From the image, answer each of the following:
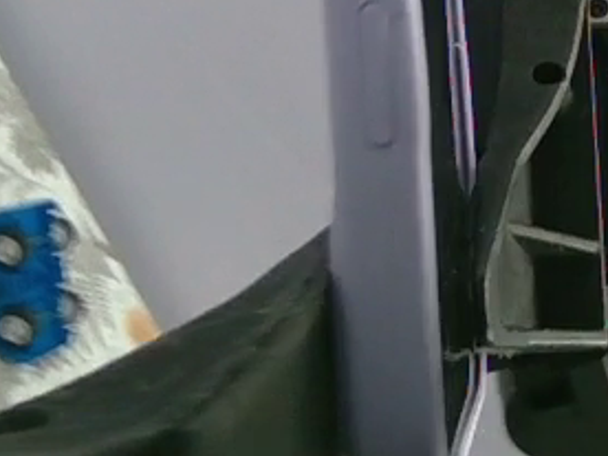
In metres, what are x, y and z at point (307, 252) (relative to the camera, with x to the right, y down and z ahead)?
(0.001, 0.003, 0.130)

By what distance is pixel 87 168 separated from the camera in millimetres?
797

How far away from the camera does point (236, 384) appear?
0.091 m

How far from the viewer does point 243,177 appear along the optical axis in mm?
788

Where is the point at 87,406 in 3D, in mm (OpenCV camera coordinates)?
(-17, 14, 86)

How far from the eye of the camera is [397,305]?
12.1 centimetres

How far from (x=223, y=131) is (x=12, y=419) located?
700 mm

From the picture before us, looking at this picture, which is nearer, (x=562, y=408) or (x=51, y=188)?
(x=562, y=408)

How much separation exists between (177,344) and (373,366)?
29mm

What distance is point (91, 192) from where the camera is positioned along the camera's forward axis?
800mm

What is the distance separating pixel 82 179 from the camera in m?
0.798

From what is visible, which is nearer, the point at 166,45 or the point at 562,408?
the point at 562,408

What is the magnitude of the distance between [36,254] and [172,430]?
1.912 ft

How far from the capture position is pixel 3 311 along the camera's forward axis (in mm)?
632

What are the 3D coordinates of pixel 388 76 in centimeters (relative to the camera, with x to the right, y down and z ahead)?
(1.1, -1.9, 11.9)

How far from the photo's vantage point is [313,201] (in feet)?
2.570

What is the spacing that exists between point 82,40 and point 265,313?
0.703 metres

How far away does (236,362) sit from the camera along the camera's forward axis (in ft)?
0.312

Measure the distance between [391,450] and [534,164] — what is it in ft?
0.393

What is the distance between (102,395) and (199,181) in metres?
0.712
